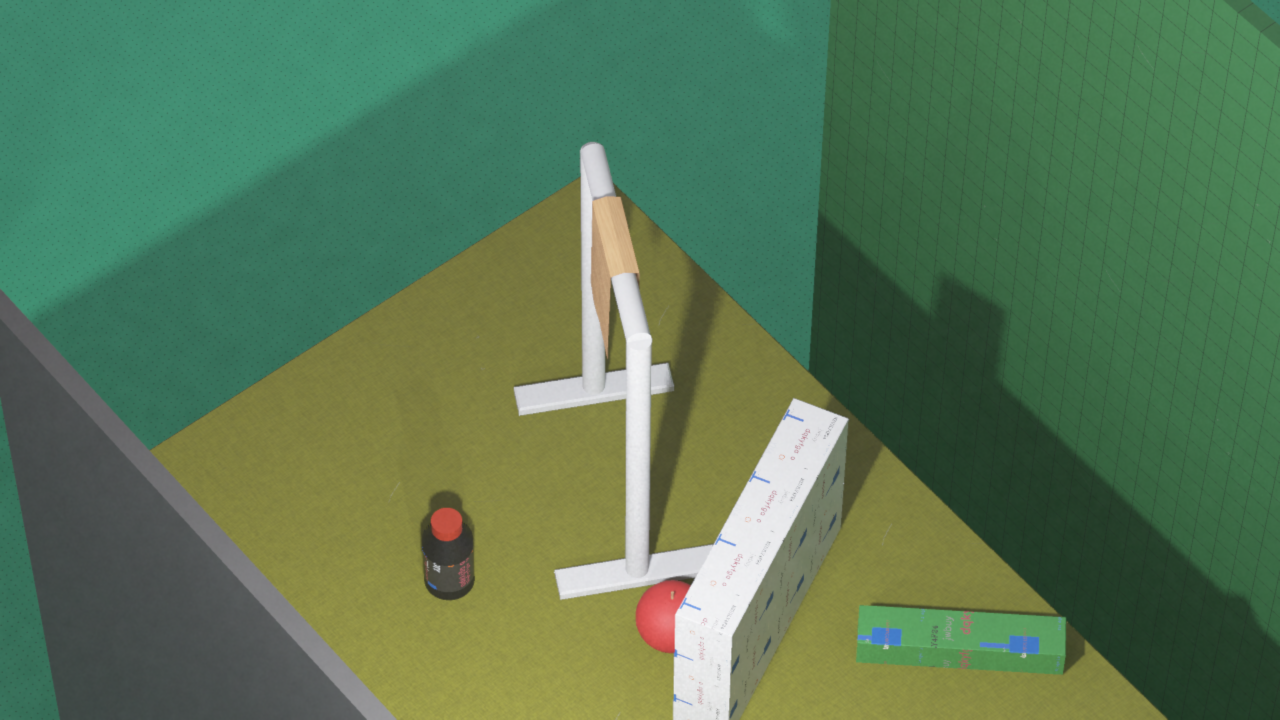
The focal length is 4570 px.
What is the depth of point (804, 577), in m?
4.48
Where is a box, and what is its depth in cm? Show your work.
Pixel: (961, 639)
Opposite edges: (857, 633), (1065, 646)
Apparent size = sqrt((1065 - 857)**2 + (646 - 633)**2) = 208 px
True size ~ 20.2 cm
Depth = focal length * true size / apparent size = 4570 * 20.2 / 208 = 443.8 cm
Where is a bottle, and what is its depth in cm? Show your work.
Pixel: (448, 556)
Opposite edges: (423, 555), (473, 552)
Apparent size = sqrt((473 - 423)**2 + (555 - 552)**2) = 50 px
True size ~ 4.9 cm
Depth = focal length * true size / apparent size = 4570 * 4.9 / 50 = 447.9 cm
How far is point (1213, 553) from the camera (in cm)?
491.8
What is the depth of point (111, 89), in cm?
579.8
